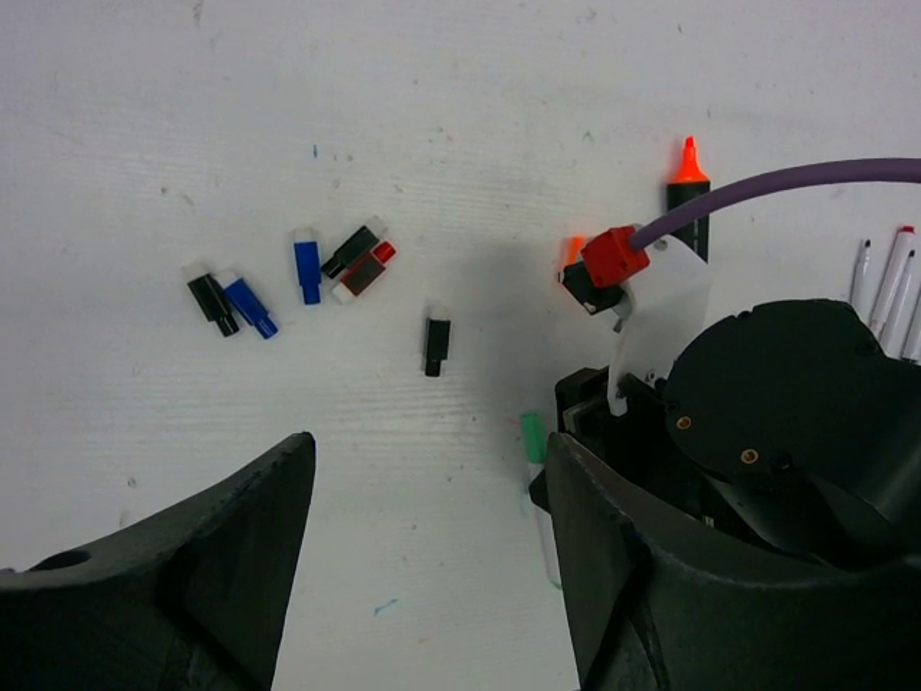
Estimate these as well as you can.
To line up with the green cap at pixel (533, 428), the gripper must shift right.
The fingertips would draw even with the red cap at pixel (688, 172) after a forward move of 0.229 m.
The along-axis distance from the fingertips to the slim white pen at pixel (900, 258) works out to 0.236 m.
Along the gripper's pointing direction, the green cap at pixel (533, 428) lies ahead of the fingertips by 0.116 m.
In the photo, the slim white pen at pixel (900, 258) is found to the right of the gripper.
